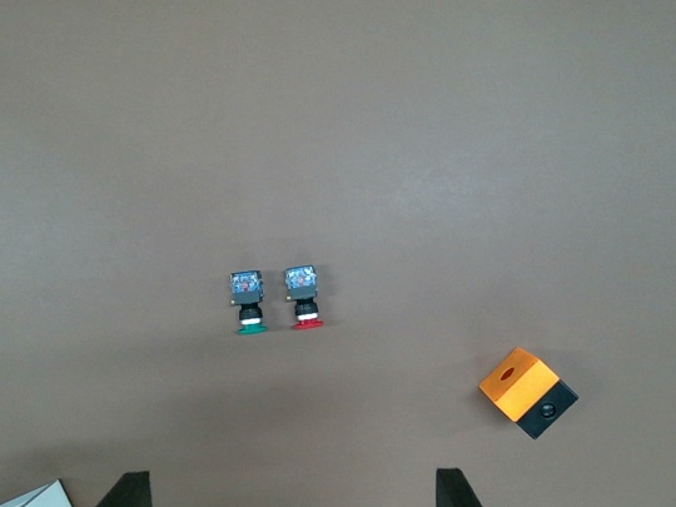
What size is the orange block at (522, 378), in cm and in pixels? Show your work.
Actual size ≈ 7.1 cm
Endpoints: (496, 405), (540, 361)
Size in pixels = √((540 - 496)² + (405 - 361)²) = 62 px
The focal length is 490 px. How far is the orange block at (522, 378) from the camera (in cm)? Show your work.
Distance = focal length · actual size / size in pixels = 490 · 7.1 / 62 = 56.1 cm
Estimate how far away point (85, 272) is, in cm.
63.9
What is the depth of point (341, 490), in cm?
65.7
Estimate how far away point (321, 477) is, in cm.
65.6
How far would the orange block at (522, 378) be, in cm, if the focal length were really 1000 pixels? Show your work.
Distance = focal length · actual size / size in pixels = 1000 · 7.1 / 62 = 114.5 cm
